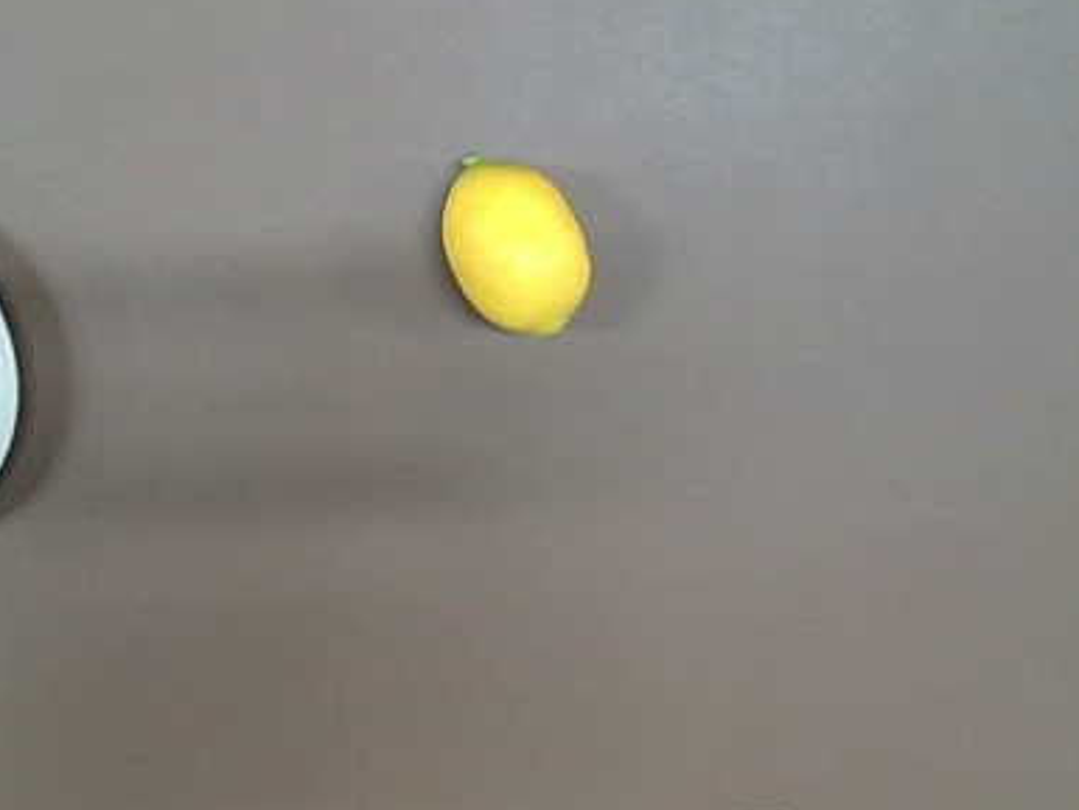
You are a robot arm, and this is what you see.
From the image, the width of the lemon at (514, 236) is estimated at 6.8 cm.
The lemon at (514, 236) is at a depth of 49.5 cm.
